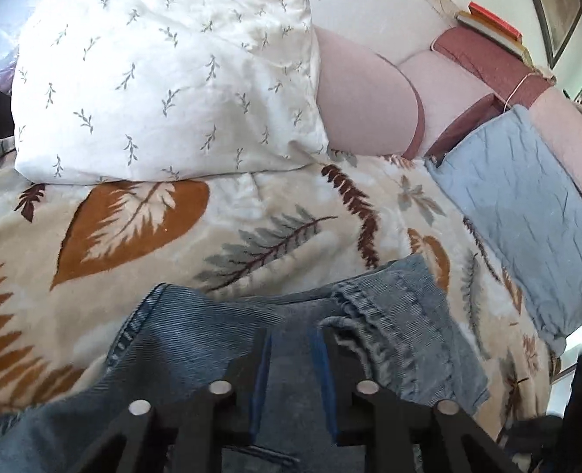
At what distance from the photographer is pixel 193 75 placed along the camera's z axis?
0.648ft

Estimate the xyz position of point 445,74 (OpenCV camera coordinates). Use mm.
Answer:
(482, -532, 632)

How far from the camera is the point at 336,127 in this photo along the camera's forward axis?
0.452 m

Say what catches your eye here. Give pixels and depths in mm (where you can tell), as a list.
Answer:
- light blue quilted cloth (527, 220)
- leaf-patterned blanket (144, 237): 198 mm
- pink pillow (362, 107): 457 mm
- white leaf-print pillow (166, 76): 185 mm

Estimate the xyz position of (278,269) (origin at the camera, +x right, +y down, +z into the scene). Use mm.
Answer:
(-10, 26, 214)

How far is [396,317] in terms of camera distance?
0.188 meters

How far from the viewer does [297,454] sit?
0.398ft

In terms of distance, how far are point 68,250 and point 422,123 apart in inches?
30.29

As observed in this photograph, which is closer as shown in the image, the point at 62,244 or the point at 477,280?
the point at 62,244

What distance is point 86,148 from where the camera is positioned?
0.570 feet

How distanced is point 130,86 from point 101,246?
0.137m

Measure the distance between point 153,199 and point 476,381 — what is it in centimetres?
36.3

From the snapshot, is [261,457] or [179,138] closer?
[261,457]

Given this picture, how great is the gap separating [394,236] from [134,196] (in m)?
0.317

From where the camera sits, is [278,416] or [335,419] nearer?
[335,419]

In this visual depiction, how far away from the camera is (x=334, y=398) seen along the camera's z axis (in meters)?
0.071

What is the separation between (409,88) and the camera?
55.4cm

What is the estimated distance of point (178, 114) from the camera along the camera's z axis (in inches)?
8.18
